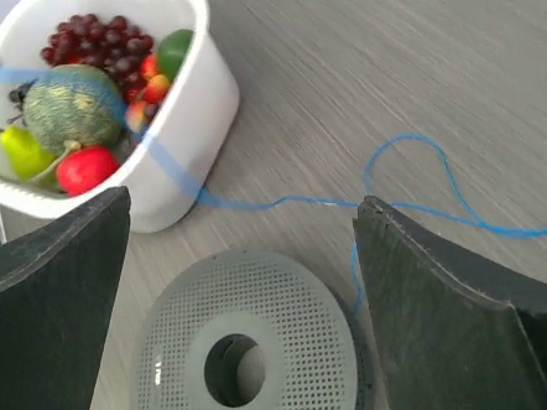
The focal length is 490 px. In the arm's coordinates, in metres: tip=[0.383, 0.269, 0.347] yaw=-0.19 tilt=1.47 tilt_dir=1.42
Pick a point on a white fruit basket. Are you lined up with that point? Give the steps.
White fruit basket: at (196, 125)
Spot straight below the gripper: (386, 366)
Error right in the picture ≈ -0.148 m
Error up in the picture ≈ 0.226 m
Picture right, in the arm's axes = (cos(yaw), sin(yaw)) = (cos(-0.19), sin(-0.19)) = (0.982, -0.189)
Picture up, in the arm's axes = (-sin(yaw), cos(yaw)) = (0.189, 0.982)
Move = error right × picture right + error up × picture up = -0.148 × (0.982, -0.189) + 0.226 × (0.189, 0.982) = (-0.103, 0.250) m
New position = tip + move = (0.383, 0.269) + (-0.103, 0.250) = (0.280, 0.519) m
Distance to move = √((-0.103)² + 0.250²) = 0.270 m
Lined up (within 0.02 m)? 0.270 ≥ 0.02, so no
